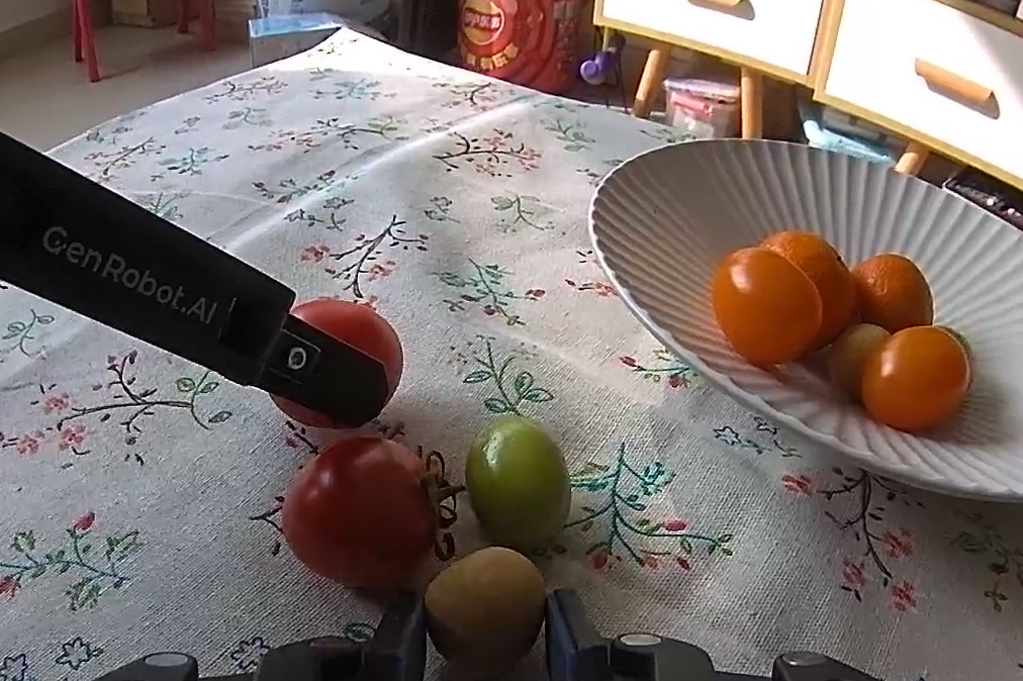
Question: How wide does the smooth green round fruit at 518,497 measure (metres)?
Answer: 0.025 metres

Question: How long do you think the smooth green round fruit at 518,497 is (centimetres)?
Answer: 3.5 centimetres

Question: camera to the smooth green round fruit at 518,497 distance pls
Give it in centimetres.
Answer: 17.9 centimetres

